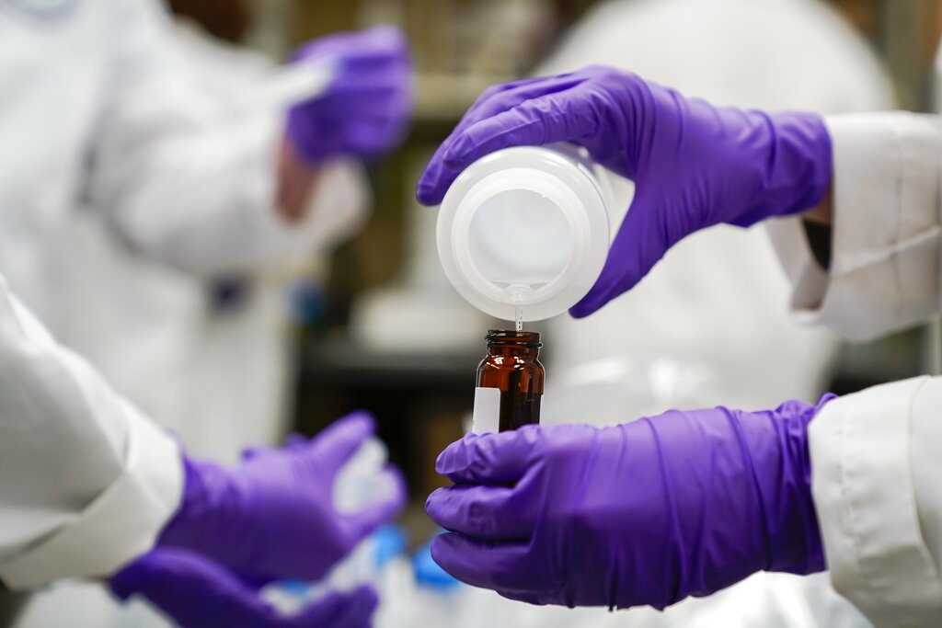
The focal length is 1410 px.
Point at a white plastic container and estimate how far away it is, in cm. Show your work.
Location: (524, 231)
Endpoints: (465, 297), (589, 159)
Size in pixels = sqrt((589 - 465)**2 + (297 - 159)**2) = 186 px
Actual size ~ 8.0 cm
Distance from the camera = focal length * actual size / size in pixels = 1410 * 8.0 / 186 = 60.6 cm
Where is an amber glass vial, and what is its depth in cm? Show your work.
Location: (514, 376)
Endpoints: (508, 331), (521, 425)
Size in pixels = sqrt((521 - 508)**2 + (425 - 331)**2) = 95 px
Actual size ~ 4.1 cm
Distance from the camera = focal length * actual size / size in pixels = 1410 * 4.1 / 95 = 60.9 cm
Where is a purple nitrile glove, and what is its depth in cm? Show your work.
Location: (649, 154)
Endpoints: (452, 133), (830, 179)
Size in pixels = sqrt((830 - 452)**2 + (179 - 133)**2) = 381 px
Actual size ~ 18.8 cm
Distance from the camera = focal length * actual size / size in pixels = 1410 * 18.8 / 381 = 69.6 cm
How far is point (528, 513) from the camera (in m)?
0.59
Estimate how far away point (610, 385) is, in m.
0.86
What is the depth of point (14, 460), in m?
0.66
